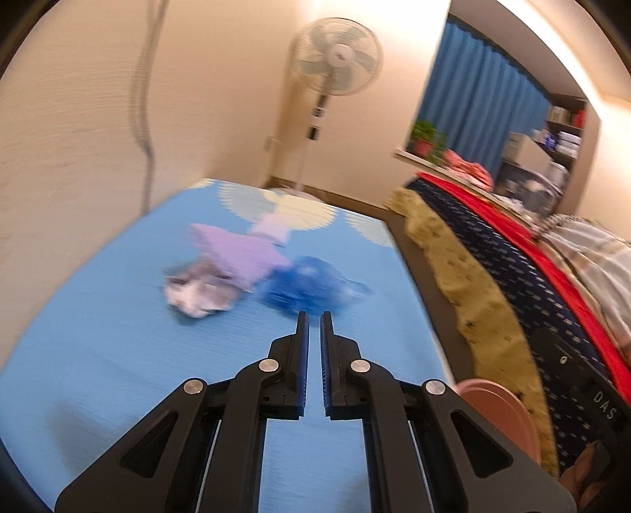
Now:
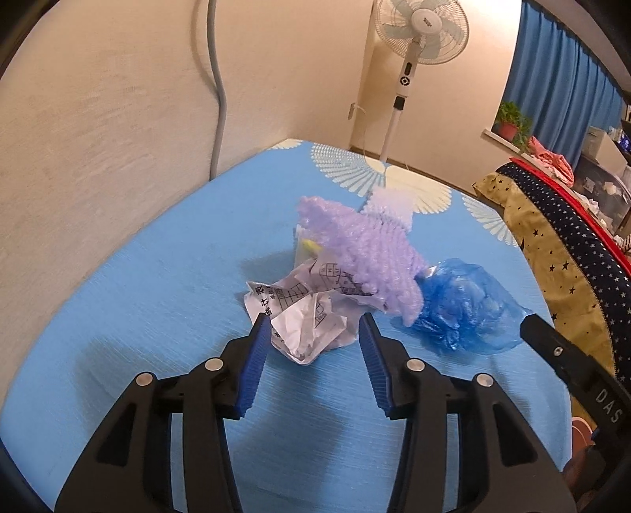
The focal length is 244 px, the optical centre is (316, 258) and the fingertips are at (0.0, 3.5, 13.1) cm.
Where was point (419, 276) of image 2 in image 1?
[274, 269]
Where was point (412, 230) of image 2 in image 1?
[289, 242]
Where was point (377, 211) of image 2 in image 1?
[255, 231]
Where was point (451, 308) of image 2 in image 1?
[295, 287]
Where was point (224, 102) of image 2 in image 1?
[154, 155]
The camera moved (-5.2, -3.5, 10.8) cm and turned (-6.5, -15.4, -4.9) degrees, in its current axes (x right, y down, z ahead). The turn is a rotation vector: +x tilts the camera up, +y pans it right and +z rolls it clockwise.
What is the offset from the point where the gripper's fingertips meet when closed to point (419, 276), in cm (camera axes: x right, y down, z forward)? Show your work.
Same point in image 1: (274, 269)
Lens distortion: too large to triangulate
Depth by eye ≈ 17.8 cm
Right of the camera ≈ 8.1 cm
Down from the camera ≈ 1.5 cm
From the fingertips = (right, down, depth) − fingertips = (8.1, 1.5, 17.8) − (0.0, 3.5, 13.1) = (8.1, -2.0, 4.7) cm
If I closed now, would that point be between the fingertips? no
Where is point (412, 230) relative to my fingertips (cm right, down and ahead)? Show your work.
Same point in image 1: (289, 242)
Lens distortion: too large to triangulate
Depth by eye ≈ 27.8 cm
Right of the camera ≈ 11.7 cm
Down from the camera ≈ -3.3 cm
From the fingertips = (right, down, depth) − fingertips = (11.7, -3.3, 27.8) − (0.0, 3.5, 13.1) = (11.7, -6.8, 14.7) cm
If I closed now, would that point be between the fingertips? no
